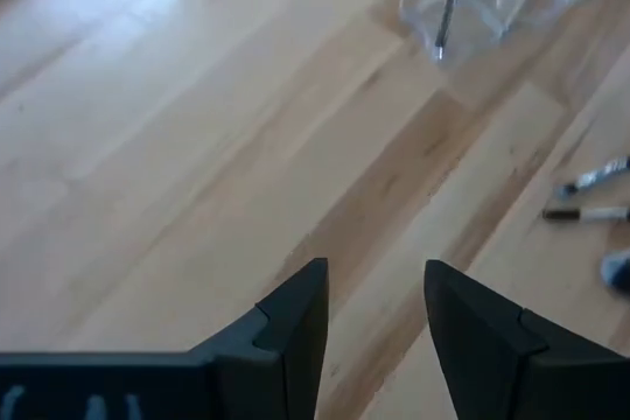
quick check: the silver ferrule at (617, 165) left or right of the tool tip right
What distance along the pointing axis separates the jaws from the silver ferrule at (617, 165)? 15.3 centimetres
